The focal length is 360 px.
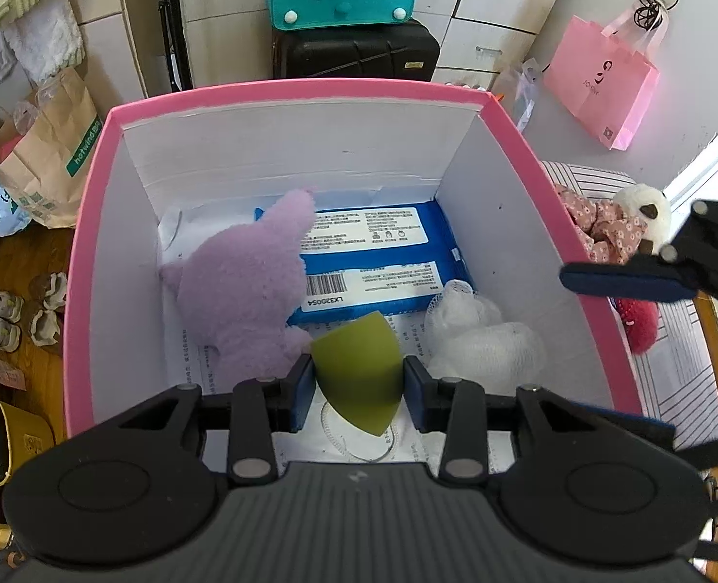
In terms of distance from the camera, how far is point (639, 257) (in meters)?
0.11

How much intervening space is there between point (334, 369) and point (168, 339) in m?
0.11

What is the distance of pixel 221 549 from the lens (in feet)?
0.12

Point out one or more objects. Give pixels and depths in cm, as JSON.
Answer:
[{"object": "purple plush", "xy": [242, 290], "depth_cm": 16.9}, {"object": "open pink box", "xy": [87, 212], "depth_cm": 10.5}, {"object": "black suitcase", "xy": [353, 53], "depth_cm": 60.4}, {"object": "printed paper sheet", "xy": [188, 349], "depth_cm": 19.3}, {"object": "olive green makeup sponge", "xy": [359, 373], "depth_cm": 14.5}, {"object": "blue wipes pack", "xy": [378, 267], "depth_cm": 22.2}]

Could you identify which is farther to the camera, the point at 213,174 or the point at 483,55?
the point at 483,55

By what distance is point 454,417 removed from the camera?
86 mm

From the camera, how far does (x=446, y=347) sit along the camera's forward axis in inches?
6.57

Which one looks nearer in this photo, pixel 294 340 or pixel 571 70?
pixel 294 340

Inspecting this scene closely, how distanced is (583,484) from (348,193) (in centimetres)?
21.4

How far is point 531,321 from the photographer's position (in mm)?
180

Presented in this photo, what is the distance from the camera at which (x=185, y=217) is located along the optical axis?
0.21 m

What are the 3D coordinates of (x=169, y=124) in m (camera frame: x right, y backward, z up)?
(-0.092, -0.144, 0.080)

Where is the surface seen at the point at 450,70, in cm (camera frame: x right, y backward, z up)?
(29.0, -95.9, 69.3)

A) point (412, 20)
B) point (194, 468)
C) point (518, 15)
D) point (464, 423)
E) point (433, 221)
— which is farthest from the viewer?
point (518, 15)

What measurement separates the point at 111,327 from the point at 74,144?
0.83 metres

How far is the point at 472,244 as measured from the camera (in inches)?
8.82

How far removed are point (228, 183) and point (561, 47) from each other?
1007mm

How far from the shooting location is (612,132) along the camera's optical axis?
65.8cm
